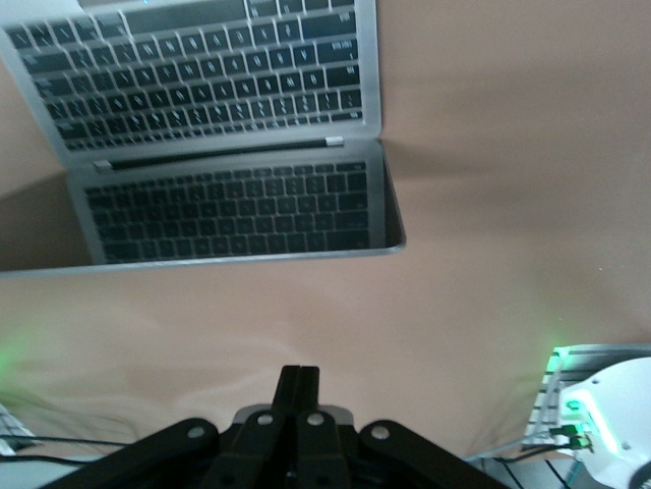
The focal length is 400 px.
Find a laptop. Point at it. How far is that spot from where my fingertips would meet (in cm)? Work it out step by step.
Where the fingertips would meet: pixel (302, 389), depth ≈ 16.4 cm
Laptop: pixel (211, 127), depth ≈ 34.5 cm
Ahead = object depth − fingertip depth = 34.5 − 16.4 = 18.1 cm
Right of the fingertips ≈ -9.2 cm
Down from the fingertips ≈ -16.4 cm
Straight-line distance = √(ahead² + right² + down²) = √(18.1² + (-9.2)² + (-16.4)²) = 26.1 cm
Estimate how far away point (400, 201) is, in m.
0.385
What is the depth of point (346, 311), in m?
0.470
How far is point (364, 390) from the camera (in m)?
0.555
